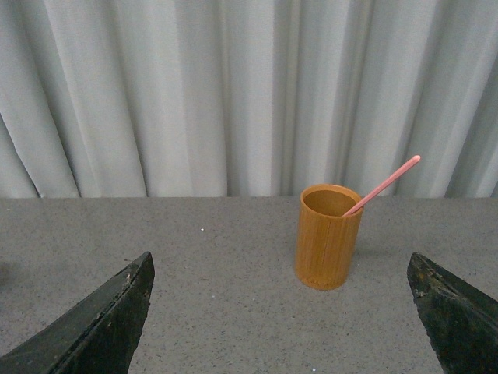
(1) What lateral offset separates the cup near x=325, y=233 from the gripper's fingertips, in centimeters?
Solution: 8.6cm right
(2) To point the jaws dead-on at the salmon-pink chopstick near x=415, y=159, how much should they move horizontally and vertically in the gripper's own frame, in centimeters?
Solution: 16.7cm right / 6.5cm down
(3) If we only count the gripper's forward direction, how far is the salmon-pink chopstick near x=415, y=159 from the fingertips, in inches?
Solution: about 8.8in
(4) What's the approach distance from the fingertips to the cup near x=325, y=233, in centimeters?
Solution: about 23.2cm
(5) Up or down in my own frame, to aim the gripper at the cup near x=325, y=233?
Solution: down
